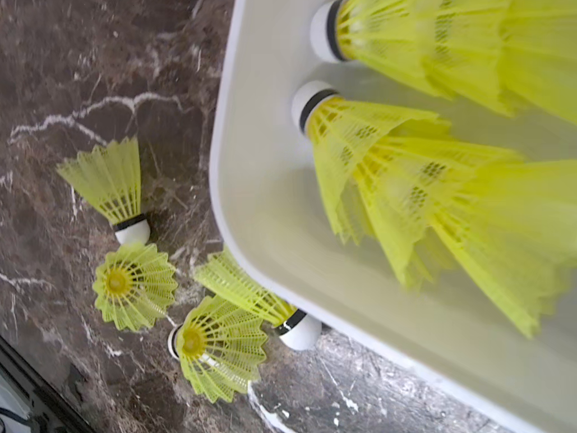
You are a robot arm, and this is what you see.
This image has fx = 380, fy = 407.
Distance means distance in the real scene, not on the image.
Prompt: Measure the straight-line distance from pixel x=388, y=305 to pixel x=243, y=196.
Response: 8.8 cm

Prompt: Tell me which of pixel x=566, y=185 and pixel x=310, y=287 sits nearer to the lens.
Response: Pixel x=566, y=185

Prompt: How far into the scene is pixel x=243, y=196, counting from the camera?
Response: 19.5 cm

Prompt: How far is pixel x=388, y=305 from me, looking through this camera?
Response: 15.1 cm

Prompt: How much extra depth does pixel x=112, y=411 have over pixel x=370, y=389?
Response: 15.8 cm

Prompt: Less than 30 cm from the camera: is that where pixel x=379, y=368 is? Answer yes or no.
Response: Yes

